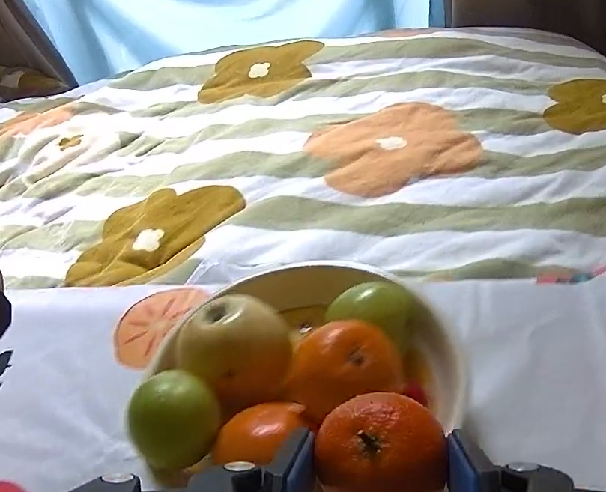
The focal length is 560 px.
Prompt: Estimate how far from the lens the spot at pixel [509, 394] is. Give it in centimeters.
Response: 32 cm

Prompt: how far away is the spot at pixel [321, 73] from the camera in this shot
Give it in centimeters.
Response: 114 cm

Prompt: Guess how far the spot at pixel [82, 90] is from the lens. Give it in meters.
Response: 1.42 m

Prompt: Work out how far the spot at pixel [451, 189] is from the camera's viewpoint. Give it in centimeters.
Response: 79 cm

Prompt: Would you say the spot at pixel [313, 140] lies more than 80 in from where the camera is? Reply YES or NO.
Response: NO

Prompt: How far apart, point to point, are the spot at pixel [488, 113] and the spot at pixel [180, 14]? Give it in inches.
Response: 42 in

